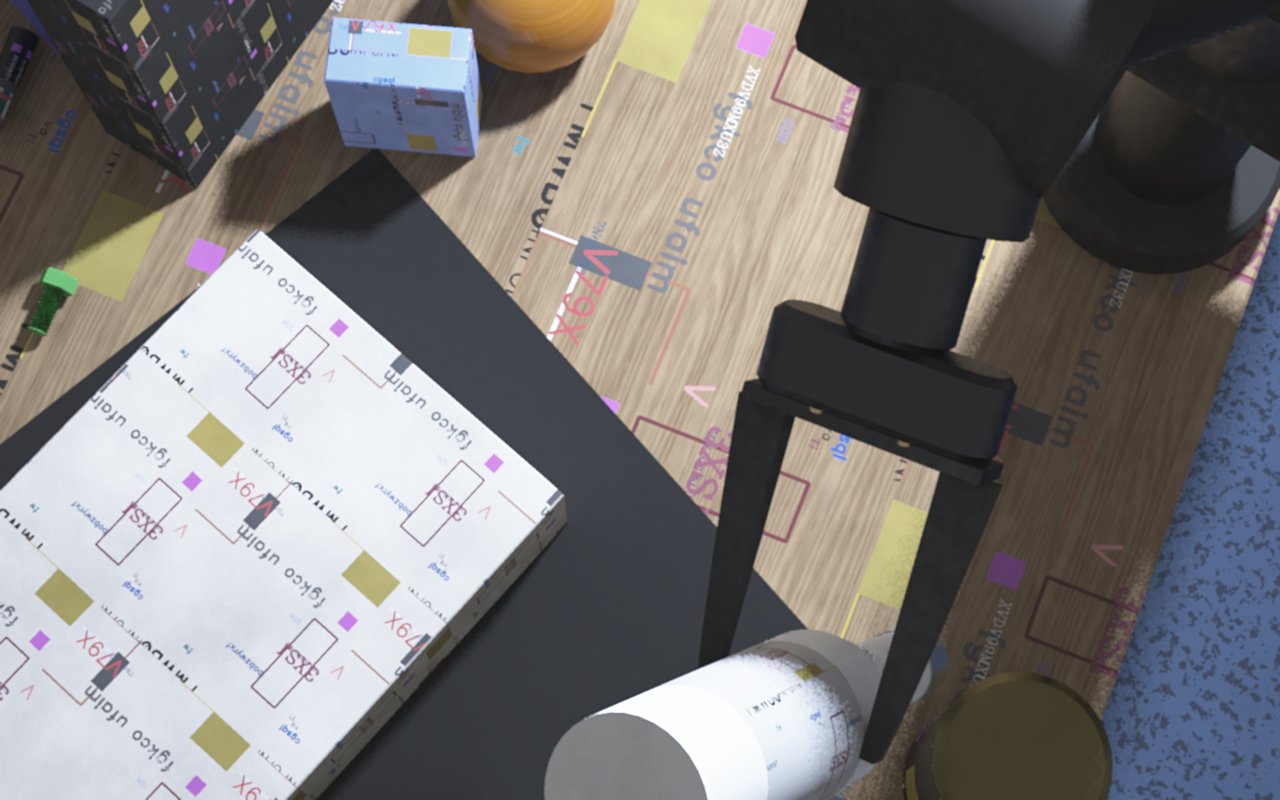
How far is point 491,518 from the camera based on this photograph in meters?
0.989

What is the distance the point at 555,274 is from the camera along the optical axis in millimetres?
1082

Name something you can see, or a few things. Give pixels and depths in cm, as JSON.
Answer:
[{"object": "bolt", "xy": [51, 298], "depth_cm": 106.6}, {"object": "box", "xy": [404, 86], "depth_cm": 101.9}]

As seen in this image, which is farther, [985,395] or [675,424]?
[675,424]

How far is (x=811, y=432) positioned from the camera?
1063mm

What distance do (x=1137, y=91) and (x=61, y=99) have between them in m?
0.515

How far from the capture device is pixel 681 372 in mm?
1070

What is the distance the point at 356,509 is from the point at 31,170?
0.257 meters

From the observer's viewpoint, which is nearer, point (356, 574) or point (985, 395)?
point (985, 395)

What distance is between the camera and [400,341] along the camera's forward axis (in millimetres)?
1073

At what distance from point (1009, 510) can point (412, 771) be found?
302 mm

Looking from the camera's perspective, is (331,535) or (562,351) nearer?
(331,535)

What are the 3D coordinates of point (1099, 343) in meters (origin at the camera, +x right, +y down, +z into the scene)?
(0.220, -0.027, 1.076)

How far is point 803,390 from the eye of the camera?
773 millimetres

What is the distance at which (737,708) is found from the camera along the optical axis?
72.9cm

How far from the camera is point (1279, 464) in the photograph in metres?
1.686

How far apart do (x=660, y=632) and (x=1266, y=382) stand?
819 millimetres

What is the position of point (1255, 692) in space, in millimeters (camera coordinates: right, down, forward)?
(449, 213, 1642)
